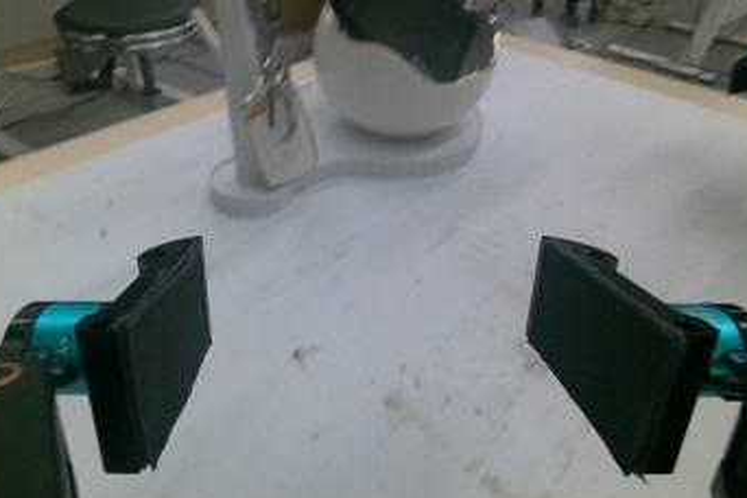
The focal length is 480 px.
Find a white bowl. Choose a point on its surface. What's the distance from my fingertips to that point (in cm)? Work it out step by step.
Where the fingertips would meet: at (368, 293), depth ≈ 11.4 cm
White bowl: at (387, 97), depth ≈ 32.2 cm
Forward = object depth - fingertip depth = 32.2 - 11.4 = 20.8 cm
Right of the fingertips ≈ 3.1 cm
Down from the fingertips ≈ -12.0 cm
Total distance = √(forward² + right² + down²) = √(20.8² + 3.1² + (-12.0)²) = 24.2 cm
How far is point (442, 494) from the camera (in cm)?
18.7
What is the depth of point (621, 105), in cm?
46.0
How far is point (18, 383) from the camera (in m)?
0.06
